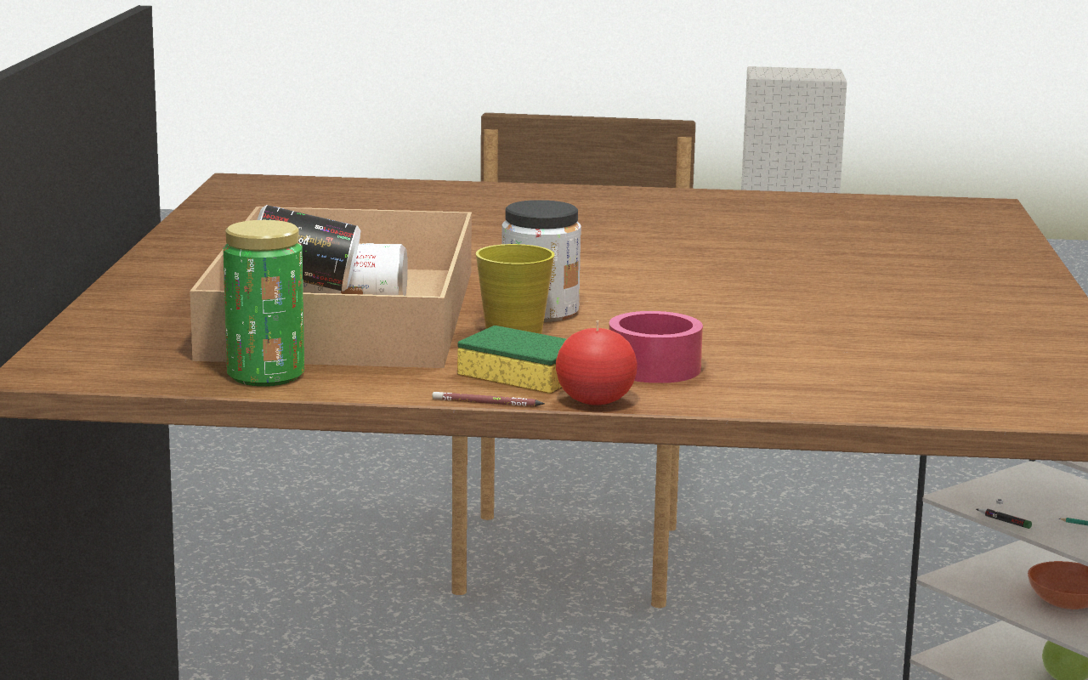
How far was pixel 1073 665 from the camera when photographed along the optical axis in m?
3.066

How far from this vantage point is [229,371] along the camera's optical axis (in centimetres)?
196.7

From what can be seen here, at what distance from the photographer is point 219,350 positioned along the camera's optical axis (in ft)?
6.650

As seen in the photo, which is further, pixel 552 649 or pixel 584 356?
pixel 552 649

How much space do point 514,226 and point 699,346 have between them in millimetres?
282

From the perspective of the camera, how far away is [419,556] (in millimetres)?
3909

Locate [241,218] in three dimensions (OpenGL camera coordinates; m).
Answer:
(-0.403, 0.162, -2.629)

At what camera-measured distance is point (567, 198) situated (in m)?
2.780

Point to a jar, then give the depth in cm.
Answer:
(263,303), 192.5 cm

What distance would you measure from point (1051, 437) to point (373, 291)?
77.0 centimetres

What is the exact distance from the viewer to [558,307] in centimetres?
218.3

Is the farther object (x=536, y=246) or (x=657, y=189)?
(x=657, y=189)

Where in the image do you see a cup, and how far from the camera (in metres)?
(514, 285), 2.076 metres

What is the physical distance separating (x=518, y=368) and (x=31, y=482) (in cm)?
74.6

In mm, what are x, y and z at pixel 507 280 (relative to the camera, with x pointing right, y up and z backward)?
(-39, 62, -2075)

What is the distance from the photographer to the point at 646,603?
371.2 centimetres

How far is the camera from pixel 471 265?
2.384 meters

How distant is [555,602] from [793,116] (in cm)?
172.7

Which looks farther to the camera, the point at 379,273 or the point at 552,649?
the point at 552,649
